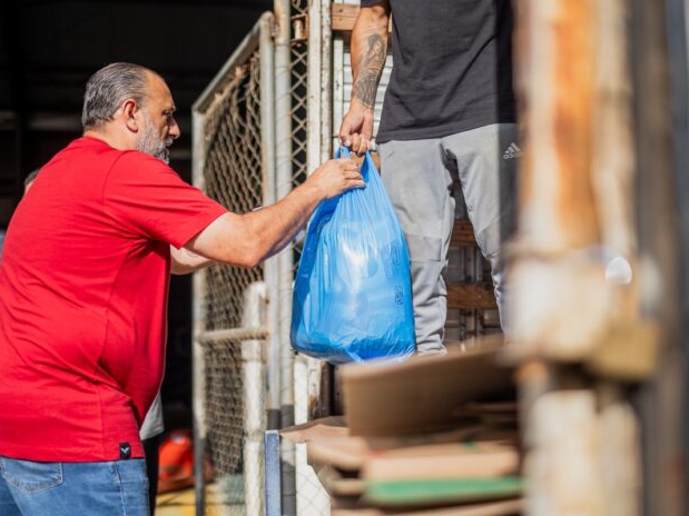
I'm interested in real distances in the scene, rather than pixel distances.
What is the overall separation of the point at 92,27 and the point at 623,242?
15.2 m

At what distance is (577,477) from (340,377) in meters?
2.56

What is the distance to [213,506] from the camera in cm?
620

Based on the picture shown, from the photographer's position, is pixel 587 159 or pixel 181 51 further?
pixel 181 51

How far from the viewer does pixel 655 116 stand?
1400 millimetres

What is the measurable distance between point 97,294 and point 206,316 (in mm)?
3281

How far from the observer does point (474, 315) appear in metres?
4.09

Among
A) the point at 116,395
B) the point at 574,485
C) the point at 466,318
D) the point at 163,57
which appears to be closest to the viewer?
the point at 574,485

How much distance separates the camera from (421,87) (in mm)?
2988

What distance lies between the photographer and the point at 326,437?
2.15 metres

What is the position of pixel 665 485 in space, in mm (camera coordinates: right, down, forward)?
(455, 323, 1347)

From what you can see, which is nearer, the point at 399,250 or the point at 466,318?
the point at 399,250

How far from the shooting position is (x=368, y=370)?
168cm

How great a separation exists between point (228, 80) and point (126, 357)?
263cm

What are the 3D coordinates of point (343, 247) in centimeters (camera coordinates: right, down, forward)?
(0, -3, 286)

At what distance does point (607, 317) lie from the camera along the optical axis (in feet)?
4.24

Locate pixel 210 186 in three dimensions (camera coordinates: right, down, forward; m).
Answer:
(-0.81, -0.44, 5.76)

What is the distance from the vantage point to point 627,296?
4.43ft

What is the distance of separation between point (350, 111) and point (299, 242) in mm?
1286

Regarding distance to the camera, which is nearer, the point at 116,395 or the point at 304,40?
the point at 116,395

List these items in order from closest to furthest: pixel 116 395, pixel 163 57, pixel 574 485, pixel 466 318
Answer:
pixel 574 485
pixel 116 395
pixel 466 318
pixel 163 57

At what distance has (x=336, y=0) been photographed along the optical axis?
4.22 m

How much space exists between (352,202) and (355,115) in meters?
0.36
